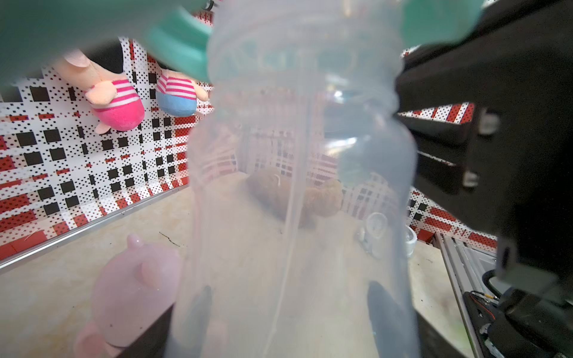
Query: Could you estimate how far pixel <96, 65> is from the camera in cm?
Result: 30.0 centimetres
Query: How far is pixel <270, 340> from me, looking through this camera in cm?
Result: 6.0 centimetres
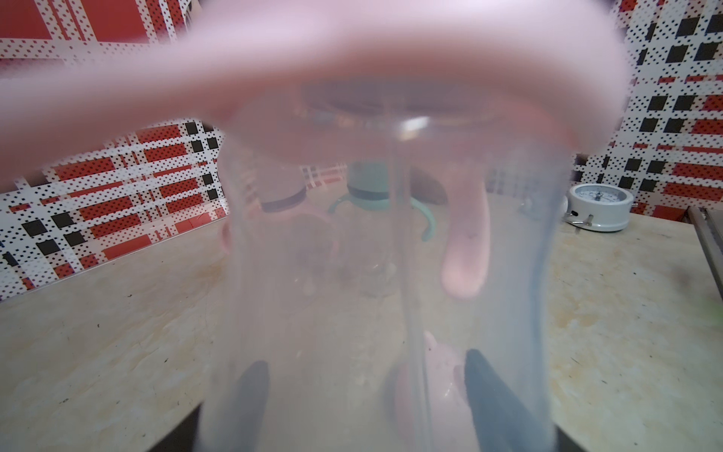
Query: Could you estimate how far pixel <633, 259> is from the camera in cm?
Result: 33.6 centimetres
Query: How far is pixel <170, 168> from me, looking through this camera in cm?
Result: 50.6 centimetres
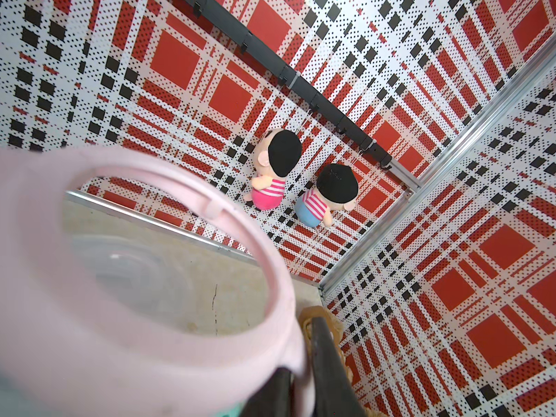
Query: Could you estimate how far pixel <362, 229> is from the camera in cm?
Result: 76.3 centimetres
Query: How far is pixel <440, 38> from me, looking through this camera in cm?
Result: 47.3 centimetres
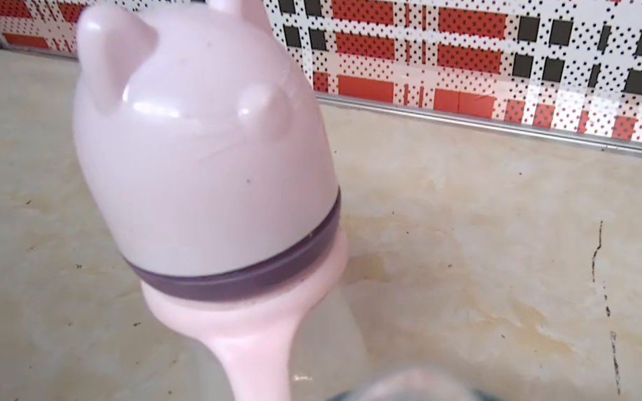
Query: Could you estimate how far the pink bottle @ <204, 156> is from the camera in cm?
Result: 12.6 centimetres
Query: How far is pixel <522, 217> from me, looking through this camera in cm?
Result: 35.2 centimetres
